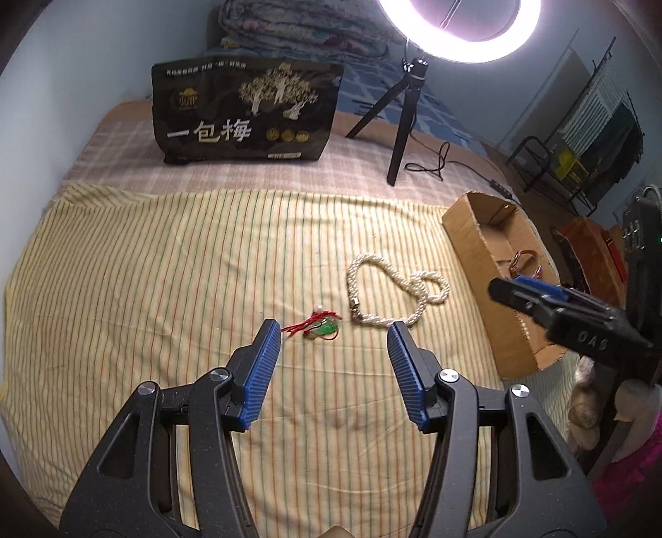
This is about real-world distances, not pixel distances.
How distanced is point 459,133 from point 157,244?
2.828 ft

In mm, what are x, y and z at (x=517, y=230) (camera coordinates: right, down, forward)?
(335, -55, 368)

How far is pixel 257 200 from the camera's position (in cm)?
28.4

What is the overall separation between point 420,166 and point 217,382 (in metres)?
0.466

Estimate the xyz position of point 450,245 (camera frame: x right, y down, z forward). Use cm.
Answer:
(17.2, -2.4, 34.2)

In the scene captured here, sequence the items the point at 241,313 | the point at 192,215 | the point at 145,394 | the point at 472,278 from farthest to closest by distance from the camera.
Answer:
the point at 472,278, the point at 192,215, the point at 241,313, the point at 145,394

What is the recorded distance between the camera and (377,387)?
0.702 feet

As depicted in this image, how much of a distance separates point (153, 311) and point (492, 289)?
0.932 ft

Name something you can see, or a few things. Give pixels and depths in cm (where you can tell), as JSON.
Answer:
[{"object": "white pearl rope necklace", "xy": [397, 290]}, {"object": "black tripod", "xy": [405, 121], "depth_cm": 33.0}, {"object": "black snack bag", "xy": [248, 112], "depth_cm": 26.7}, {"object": "box", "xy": [488, 265], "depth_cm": 26.8}, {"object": "small red-corded green charm", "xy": [319, 327], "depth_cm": 23.0}]

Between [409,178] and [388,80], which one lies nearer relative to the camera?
[409,178]

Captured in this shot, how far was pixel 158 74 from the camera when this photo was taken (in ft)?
0.590

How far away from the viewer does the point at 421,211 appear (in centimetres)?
35.9

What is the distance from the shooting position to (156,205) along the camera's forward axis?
0.240m

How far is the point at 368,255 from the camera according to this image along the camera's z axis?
11.11 inches

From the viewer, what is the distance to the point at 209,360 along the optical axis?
0.186m

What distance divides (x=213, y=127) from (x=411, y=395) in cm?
33.3

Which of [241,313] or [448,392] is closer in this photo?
[448,392]

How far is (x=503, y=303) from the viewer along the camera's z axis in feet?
0.509
